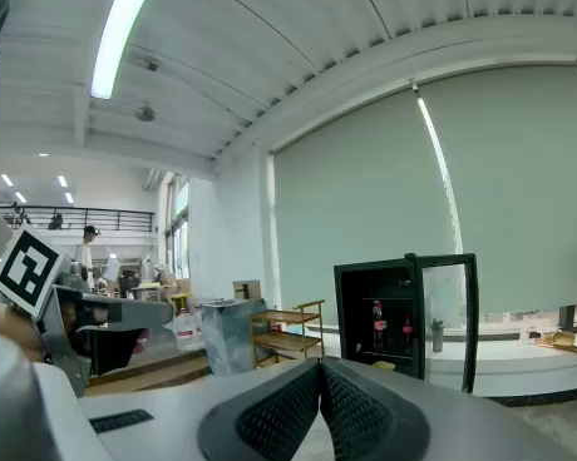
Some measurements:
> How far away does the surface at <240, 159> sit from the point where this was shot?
Looks like 2.606 meters.
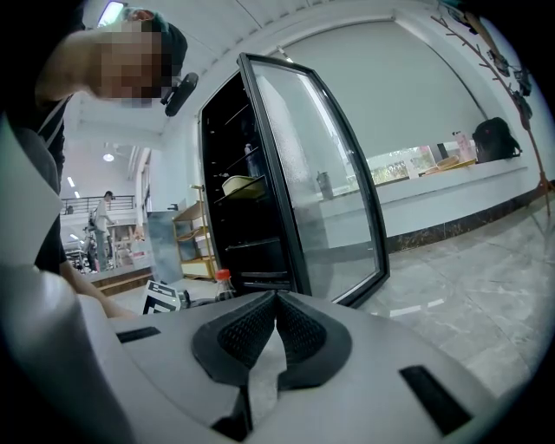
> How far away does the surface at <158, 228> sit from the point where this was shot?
Looks like 1.134 meters.
